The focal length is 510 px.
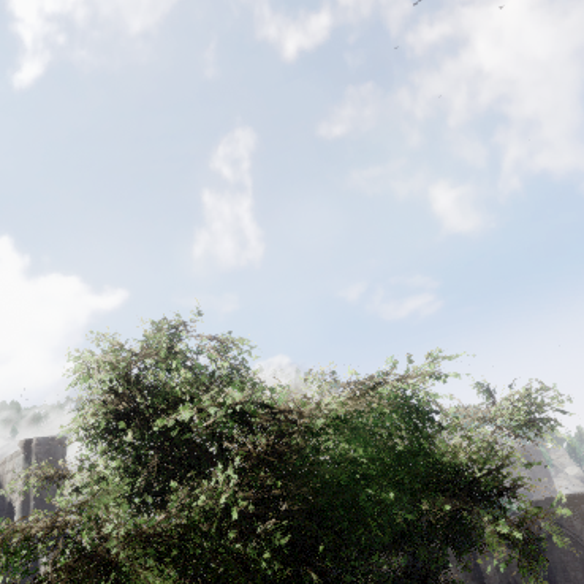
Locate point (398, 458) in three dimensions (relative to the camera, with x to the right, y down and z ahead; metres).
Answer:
(1.67, 2.68, 8.85)

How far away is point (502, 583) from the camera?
35315 mm

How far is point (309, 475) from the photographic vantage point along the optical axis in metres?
7.46

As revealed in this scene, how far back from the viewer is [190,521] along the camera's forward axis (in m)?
6.78

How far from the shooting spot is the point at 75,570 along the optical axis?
587cm

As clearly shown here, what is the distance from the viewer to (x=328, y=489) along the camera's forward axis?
7.84 m

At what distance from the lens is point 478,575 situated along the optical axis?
3454cm

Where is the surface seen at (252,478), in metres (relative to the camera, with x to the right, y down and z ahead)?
(-0.59, 2.51, 7.16)

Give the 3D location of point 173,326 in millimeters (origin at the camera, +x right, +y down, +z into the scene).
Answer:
(-2660, 738, 11012)

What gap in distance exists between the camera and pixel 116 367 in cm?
866

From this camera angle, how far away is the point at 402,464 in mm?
8479

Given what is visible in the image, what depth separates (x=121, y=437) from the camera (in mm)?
8606
